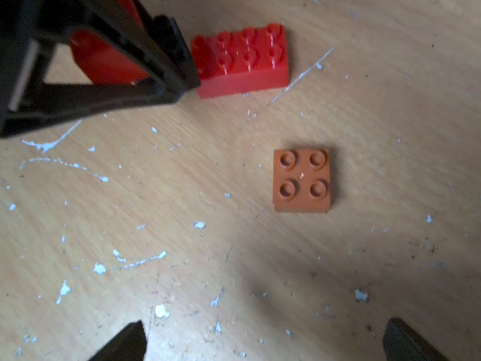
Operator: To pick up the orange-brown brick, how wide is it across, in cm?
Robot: 3.1 centimetres
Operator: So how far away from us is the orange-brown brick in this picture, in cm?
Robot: 14.1 centimetres
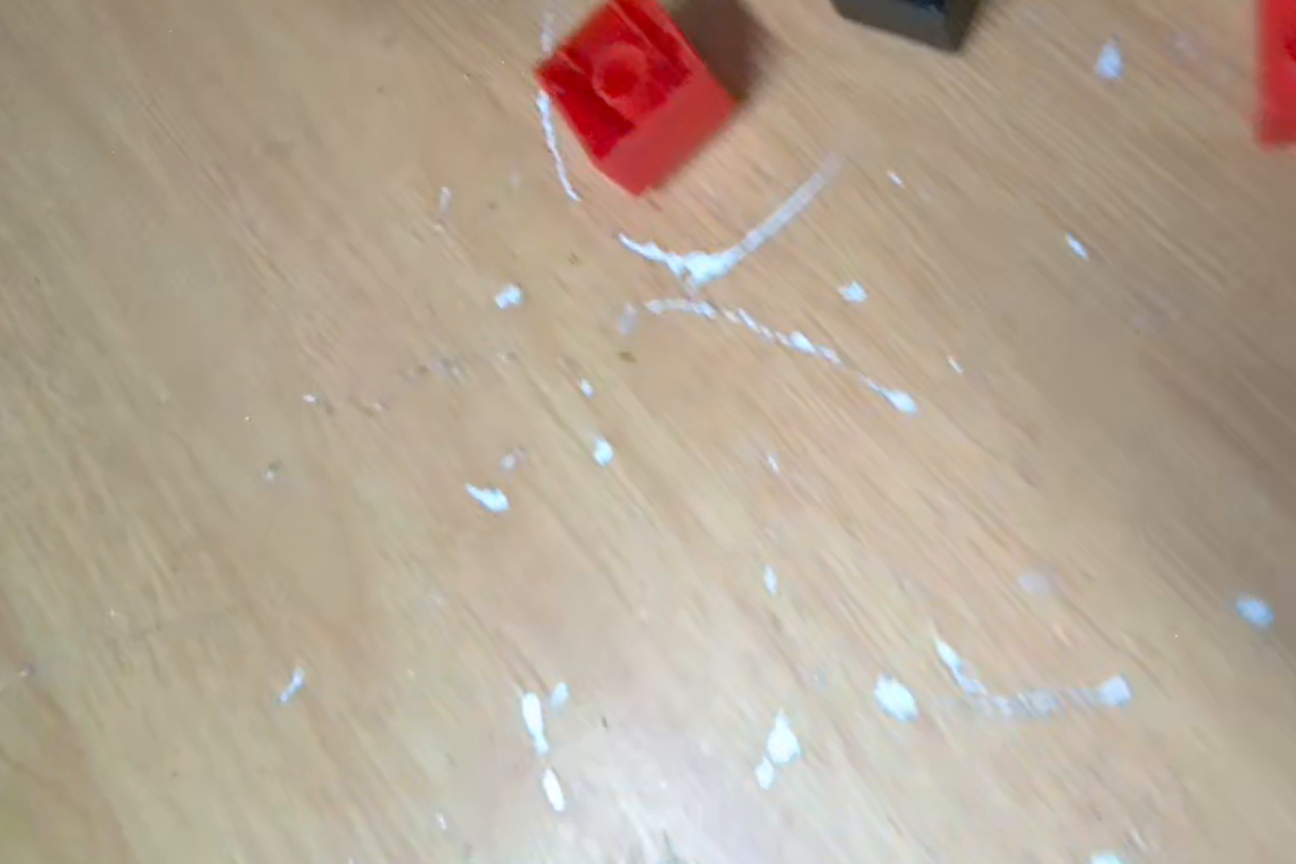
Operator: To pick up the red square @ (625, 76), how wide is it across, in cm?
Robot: 3.7 centimetres
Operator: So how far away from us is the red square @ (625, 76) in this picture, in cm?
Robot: 24.3 centimetres
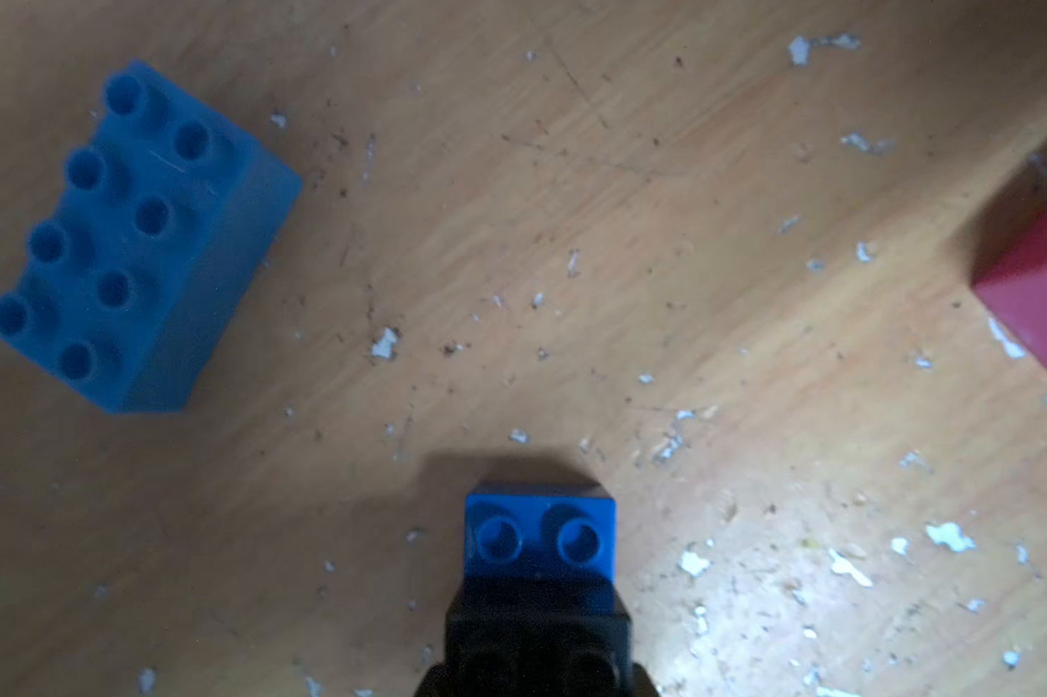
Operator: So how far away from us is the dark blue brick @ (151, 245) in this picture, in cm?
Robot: 9.6 centimetres
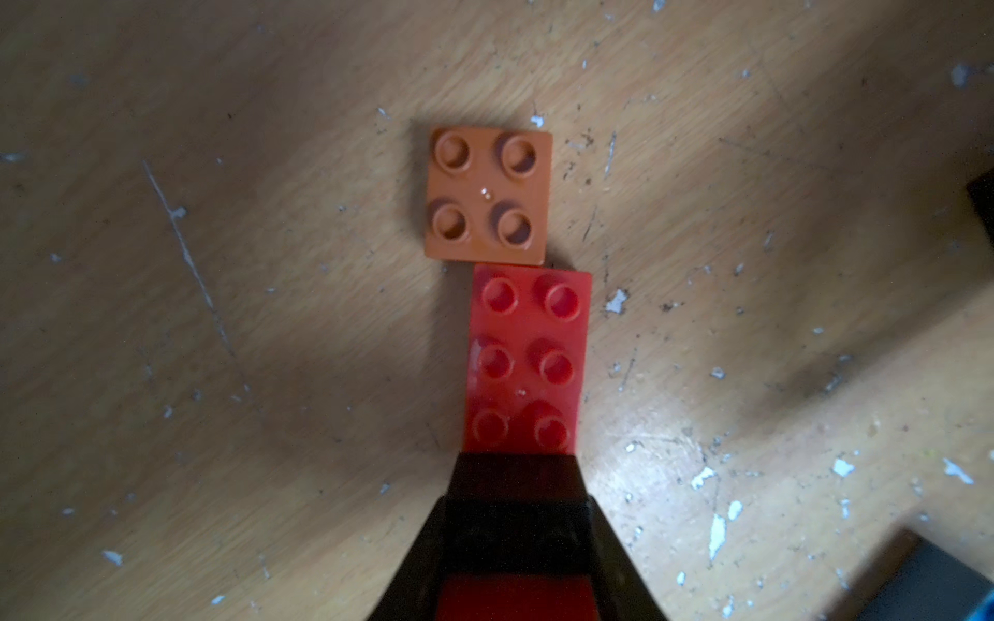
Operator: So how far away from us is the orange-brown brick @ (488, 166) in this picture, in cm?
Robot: 8.2 centimetres
